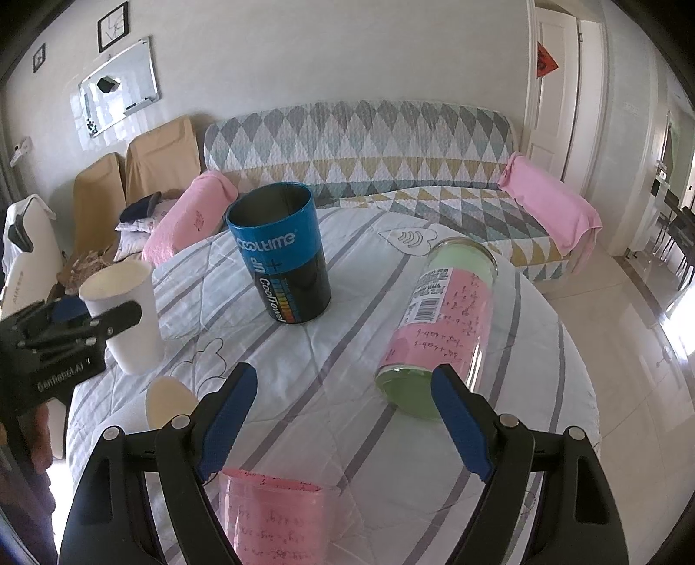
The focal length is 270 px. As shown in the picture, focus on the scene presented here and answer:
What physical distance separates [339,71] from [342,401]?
1372 millimetres

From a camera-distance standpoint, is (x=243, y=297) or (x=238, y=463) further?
(x=243, y=297)

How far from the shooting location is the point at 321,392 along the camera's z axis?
7.49 inches

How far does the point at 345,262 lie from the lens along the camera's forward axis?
0.287 metres

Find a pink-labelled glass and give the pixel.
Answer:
(274,517)

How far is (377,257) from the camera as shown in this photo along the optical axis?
0.944ft

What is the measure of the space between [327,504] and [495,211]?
4.039ft

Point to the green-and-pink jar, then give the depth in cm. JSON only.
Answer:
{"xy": [443, 326], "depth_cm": 14.7}

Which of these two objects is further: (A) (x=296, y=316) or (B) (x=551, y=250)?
(B) (x=551, y=250)

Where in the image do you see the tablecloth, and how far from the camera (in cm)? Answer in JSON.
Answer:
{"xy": [348, 348], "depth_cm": 21.5}

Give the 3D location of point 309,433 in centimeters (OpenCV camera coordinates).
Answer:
(-2.3, 9.5, 16.9)

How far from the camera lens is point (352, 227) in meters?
0.330

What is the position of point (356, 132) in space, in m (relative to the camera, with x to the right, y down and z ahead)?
(0.061, -0.737, 1.028)

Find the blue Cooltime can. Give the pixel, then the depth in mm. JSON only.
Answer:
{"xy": [280, 257], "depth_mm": 179}

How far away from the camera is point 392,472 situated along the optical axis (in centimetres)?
14.5

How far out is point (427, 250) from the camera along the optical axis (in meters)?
0.290

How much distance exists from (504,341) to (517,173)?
1.321 metres

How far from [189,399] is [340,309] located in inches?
5.91

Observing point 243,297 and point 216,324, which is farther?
point 243,297

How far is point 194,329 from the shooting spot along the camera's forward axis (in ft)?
0.779

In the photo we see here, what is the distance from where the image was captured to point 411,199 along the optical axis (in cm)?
109.7
